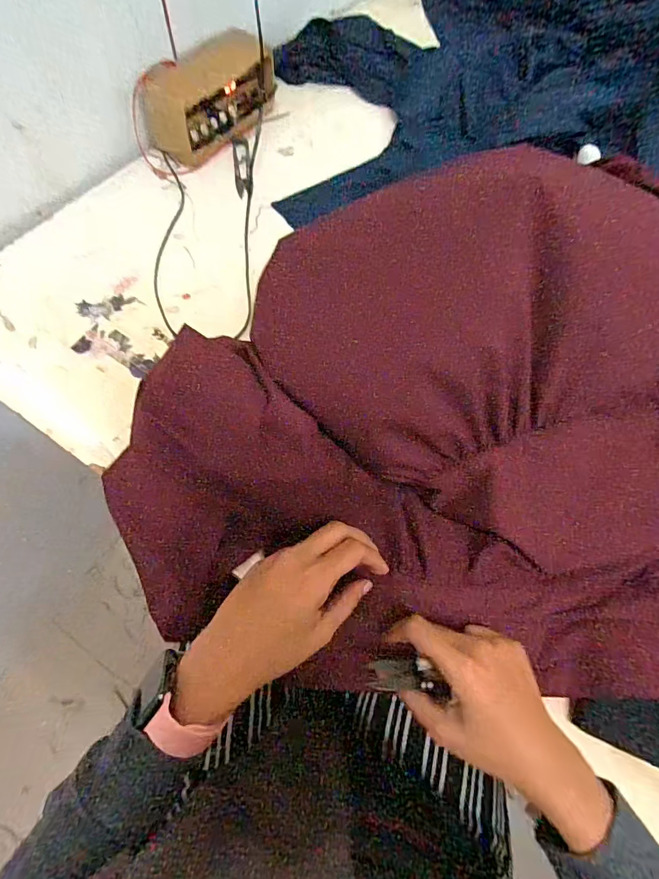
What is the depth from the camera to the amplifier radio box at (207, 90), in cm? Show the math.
Edge pixels: (200, 43), (200, 166)
True size parallel to the image plane ≈ 16.3 cm
Apparent size = 166 - 43 = 123 px
Focal length ≈ 440 px
Depth = focal length · true size / apparent size = 440 · 16.3 / 123 = 58.3 cm
